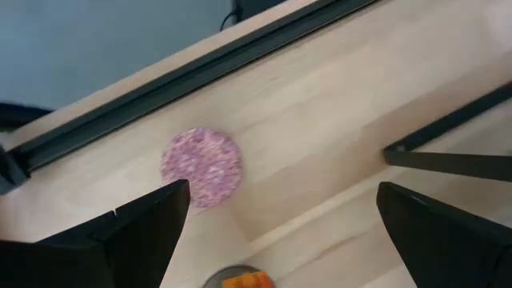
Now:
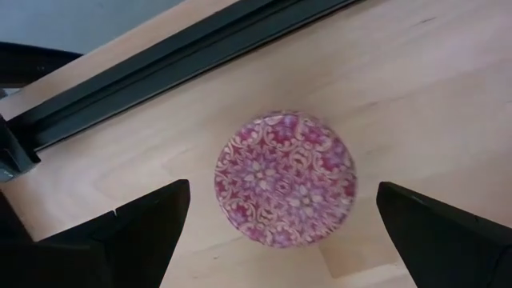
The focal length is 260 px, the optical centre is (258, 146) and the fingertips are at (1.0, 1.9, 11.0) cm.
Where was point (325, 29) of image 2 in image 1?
[220, 85]
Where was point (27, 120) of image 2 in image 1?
[23, 150]
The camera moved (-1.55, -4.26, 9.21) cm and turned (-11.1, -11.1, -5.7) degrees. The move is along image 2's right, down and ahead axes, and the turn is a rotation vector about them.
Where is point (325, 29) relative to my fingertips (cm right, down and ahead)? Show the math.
In image 1: (220, 85)
Lens distortion: small
With the camera's turn undone = (220, 85) rotated by (11.1, 11.1, 5.7) degrees = (279, 28)
Shift in x = 279 - 325 = -46 px
Pixels from centre = 279 - 258 = 21 px
Depth = (focal length * move right - pixels from centre * move ahead) / shift = (260 * (-1.55) - 21 * 9.21) / (-46) = (-403 - 193.41) / (-46) = -596.41 / (-46) = 13.0 cm
Right of the camera = (x - centre x) * depth / focal length = (325 - 258) * 13.0 / 260 = 3.4 cm
Down from the camera = (y - centre y) * depth / focal length = (29 - 146) * 13.0 / 260 = -5.8 cm
From the fingertips = (right, down, depth) - fingertips = (3.4, -5.8, 13.0) - (1.0, 1.9, 11.0) = (2.4, -7.7, 2.0) cm
Between the fingers? no
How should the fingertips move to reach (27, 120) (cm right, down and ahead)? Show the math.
In image 1: (23, 150)
Lens distortion: small
With the camera's turn undone = (23, 150) rotated by (11.1, 11.1, 5.7) degrees = (101, 83)
Shift in x = 101 - 27 = 74 px
Pixels from centre = 101 - 258 = -157 px
Depth = (focal length * move right - pixels from centre * move ahead) / shift = (260 * (-1.55) - (-157) * 9.21) / 74 = (-403 - (-1445.97)) / 74 = 1042.97 / 74 = 14.1 cm
Right of the camera ≈ -12.7 cm
Down from the camera ≈ -1.5 cm
From the fingertips = (right, down, depth) - fingertips = (-12.7, -1.5, 14.1) - (1.0, 1.9, 11.0) = (-13.7, -3.4, 3.1) cm
Between the fingers? no
